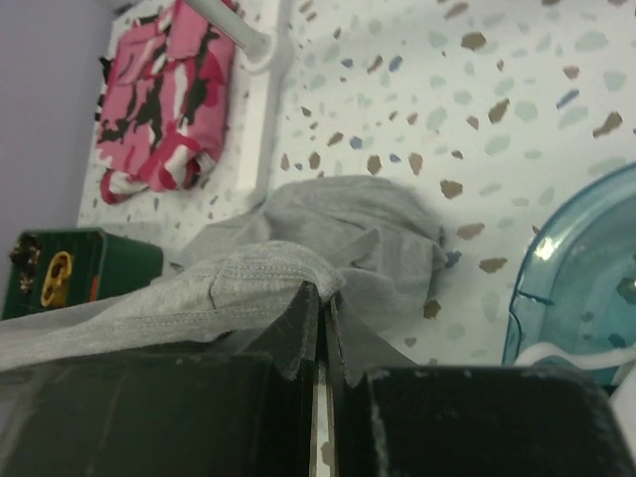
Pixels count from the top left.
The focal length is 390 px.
The 3D distance between the spot at (415, 382) and the spot at (501, 232) comes to 28.3 centimetres.
The estimated depth of the spot at (415, 382) from the camera is 3.3 centimetres.
Measured from the camera, the spot at (424, 188) is 32.8 centimetres away.
Of the spot at (512, 208) and the spot at (288, 238), the shallower in depth is the spot at (512, 208).
From the lens, the spot at (501, 232) is about 28.7 centimetres away.
The spot at (545, 20) lies at roughly 29.4 centimetres from the camera.
The distance between the lens and the spot at (526, 134) is 28.8 centimetres.
The direct distance between the spot at (545, 20) and the spot at (512, 208) works out to 14.7 centimetres.
